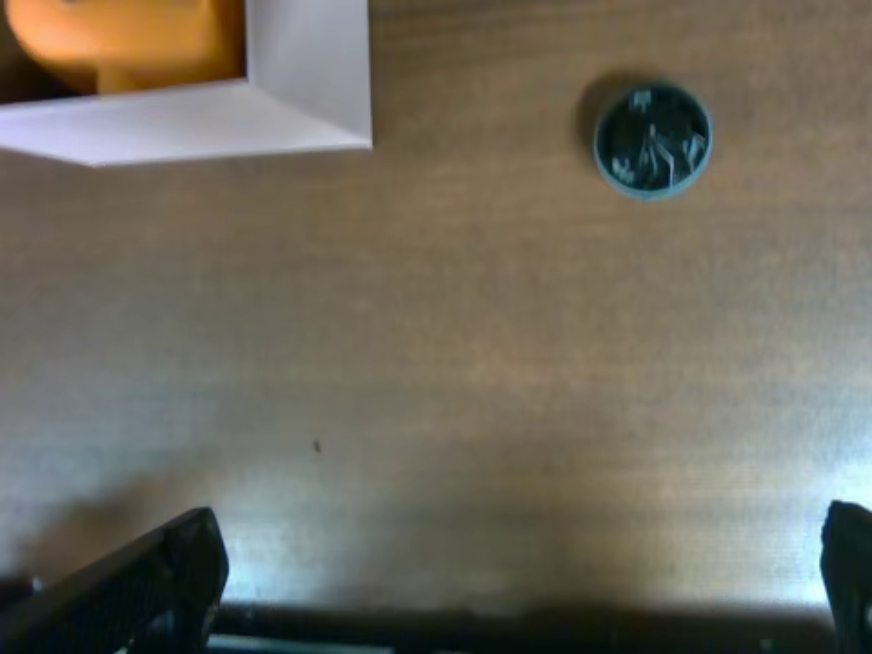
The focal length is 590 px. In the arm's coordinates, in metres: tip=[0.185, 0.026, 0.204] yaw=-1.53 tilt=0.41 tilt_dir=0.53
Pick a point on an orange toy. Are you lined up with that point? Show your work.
Orange toy: at (118, 46)
Where the gripper would land: (592, 365)
Error right in the picture ≈ -0.216 m
Error up in the picture ≈ 0.151 m
Picture right, in the arm's axes = (cos(yaw), sin(yaw)) = (cos(-1.53), sin(-1.53)) = (0.041, -0.999)
Picture up, in the arm's axes = (-sin(yaw), cos(yaw)) = (0.999, 0.041)
Move = error right · picture right + error up · picture up = -0.216 · (0.041, -0.999) + 0.151 · (0.999, 0.041) = (0.142, 0.222) m
Target = tip + move = (0.185, 0.026) + (0.142, 0.222) = (0.327, 0.248) m
Length of the move = √(0.142² + 0.222²) = 0.264 m
Lined up (within 0.02 m)? 0.264 ≥ 0.02, so no
